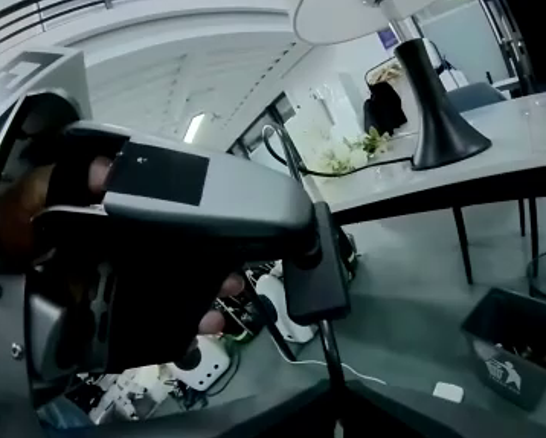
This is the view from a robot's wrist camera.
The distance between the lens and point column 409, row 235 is 1.45 m.
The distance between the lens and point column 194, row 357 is 1.26 m.
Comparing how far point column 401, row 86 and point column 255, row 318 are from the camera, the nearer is point column 255, row 318.
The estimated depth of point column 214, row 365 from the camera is 1.29 m.
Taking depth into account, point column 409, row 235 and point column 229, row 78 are 3.62 m apart.
